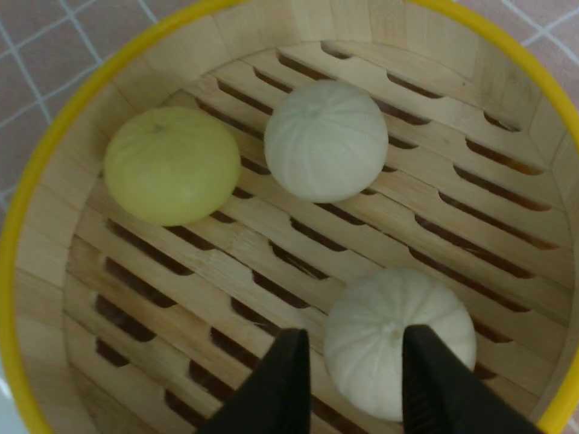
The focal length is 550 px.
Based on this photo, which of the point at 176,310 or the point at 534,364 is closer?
the point at 534,364

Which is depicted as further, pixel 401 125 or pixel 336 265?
pixel 401 125

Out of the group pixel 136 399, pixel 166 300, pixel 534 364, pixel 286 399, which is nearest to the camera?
pixel 286 399

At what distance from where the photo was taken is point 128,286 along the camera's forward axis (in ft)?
0.826

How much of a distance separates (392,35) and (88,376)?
201 mm

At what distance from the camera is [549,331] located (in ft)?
0.654

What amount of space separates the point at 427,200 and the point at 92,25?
0.836 feet

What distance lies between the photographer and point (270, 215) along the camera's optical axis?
254mm

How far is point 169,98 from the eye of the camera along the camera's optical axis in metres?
0.278

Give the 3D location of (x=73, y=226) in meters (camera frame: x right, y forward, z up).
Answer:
(-0.097, 0.255, -0.005)

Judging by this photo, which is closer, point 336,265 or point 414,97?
point 336,265

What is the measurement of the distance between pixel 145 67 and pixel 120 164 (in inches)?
2.13

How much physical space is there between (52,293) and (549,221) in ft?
0.678

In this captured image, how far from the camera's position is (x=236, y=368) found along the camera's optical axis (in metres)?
0.226

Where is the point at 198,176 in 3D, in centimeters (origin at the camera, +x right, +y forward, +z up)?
(-3.9, 23.9, 1.7)

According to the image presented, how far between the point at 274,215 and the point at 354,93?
6.6cm

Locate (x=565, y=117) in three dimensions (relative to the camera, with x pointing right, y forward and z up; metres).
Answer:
(0.106, 0.205, 0.039)

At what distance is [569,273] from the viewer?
20.0 centimetres

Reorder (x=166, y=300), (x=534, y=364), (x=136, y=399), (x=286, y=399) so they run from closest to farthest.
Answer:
1. (x=286, y=399)
2. (x=534, y=364)
3. (x=136, y=399)
4. (x=166, y=300)

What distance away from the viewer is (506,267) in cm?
21.9

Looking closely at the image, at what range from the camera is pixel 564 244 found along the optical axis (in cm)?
20.4

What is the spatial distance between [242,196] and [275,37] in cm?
8.2

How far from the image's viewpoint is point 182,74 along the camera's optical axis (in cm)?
27.4
